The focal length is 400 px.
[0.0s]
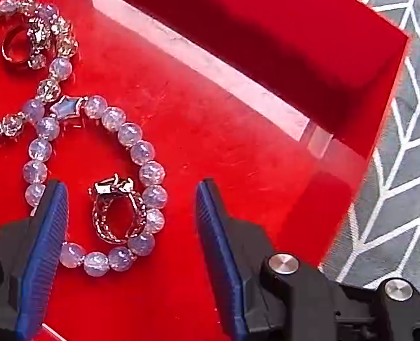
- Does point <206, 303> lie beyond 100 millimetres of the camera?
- Yes
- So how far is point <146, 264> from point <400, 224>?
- 120 millimetres
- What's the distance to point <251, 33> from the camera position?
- 185 millimetres
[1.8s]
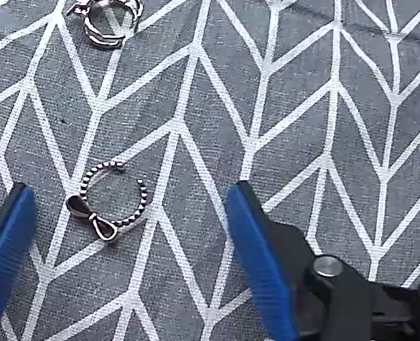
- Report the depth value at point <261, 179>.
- 135 millimetres
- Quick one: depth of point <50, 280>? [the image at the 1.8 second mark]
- 118 millimetres
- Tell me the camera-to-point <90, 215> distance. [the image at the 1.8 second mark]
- 119 millimetres
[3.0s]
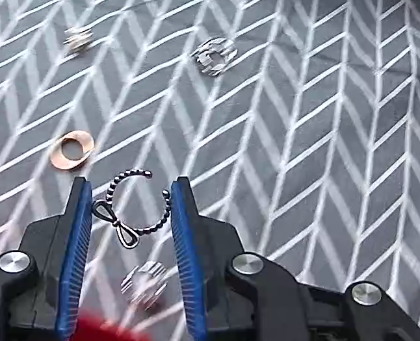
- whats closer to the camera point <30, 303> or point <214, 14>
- Point <30, 303>
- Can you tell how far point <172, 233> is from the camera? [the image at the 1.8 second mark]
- 128 millimetres
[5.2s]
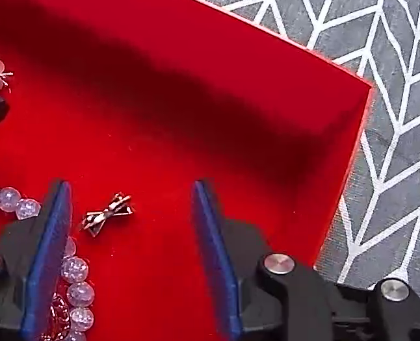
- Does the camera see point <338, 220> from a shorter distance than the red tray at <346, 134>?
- No
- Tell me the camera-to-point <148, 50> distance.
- 153 millimetres
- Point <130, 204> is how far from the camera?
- 151 millimetres
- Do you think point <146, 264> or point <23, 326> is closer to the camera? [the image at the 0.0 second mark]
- Point <23, 326>
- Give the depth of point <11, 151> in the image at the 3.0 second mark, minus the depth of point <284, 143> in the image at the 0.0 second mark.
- 54 millimetres
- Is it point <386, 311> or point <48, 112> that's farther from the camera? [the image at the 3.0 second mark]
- Point <48, 112>
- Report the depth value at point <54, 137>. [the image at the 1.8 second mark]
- 125 millimetres
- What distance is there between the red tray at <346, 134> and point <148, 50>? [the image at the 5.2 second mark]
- 84 millimetres
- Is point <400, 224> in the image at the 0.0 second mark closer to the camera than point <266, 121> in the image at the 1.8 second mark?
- No
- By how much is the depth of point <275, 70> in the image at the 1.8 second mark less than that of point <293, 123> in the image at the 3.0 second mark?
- 106 millimetres
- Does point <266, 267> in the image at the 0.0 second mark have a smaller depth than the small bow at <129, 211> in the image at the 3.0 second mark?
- Yes
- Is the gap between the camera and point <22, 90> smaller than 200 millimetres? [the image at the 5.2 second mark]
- Yes
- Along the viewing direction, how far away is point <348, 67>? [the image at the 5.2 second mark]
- 179 millimetres
